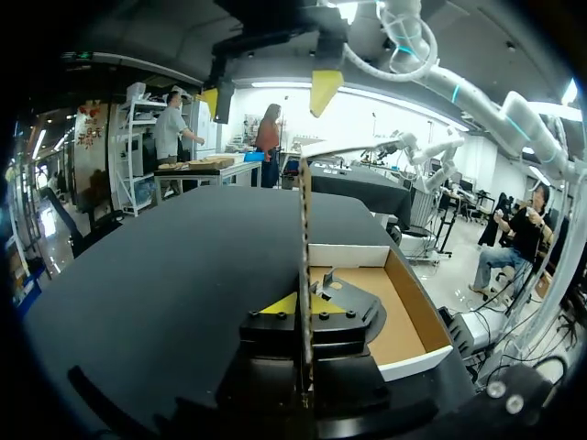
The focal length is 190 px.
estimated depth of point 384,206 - 118 centimeters
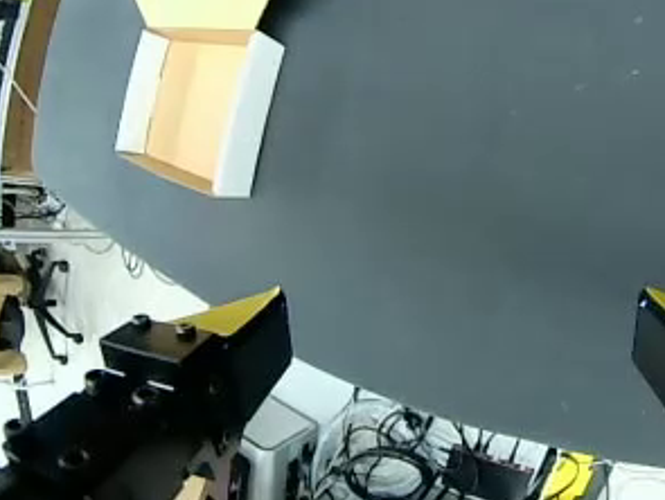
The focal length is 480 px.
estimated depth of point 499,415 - 32 centimeters
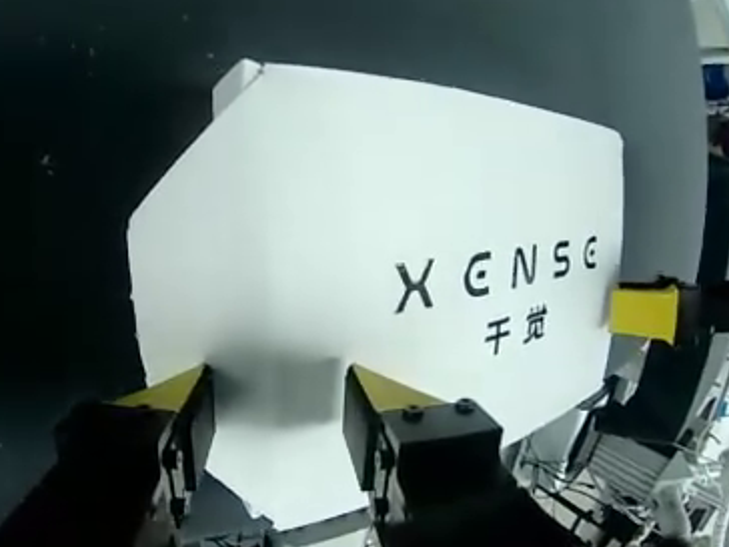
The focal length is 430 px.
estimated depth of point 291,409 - 11 centimeters
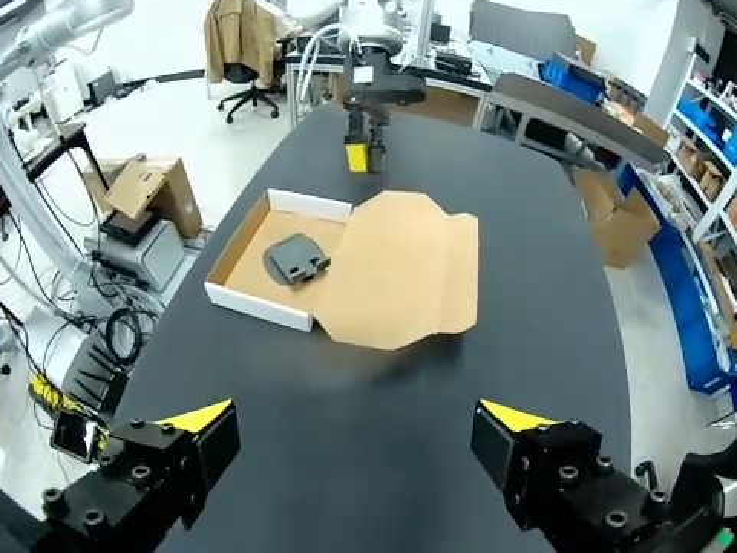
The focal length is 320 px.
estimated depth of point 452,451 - 31 centimeters
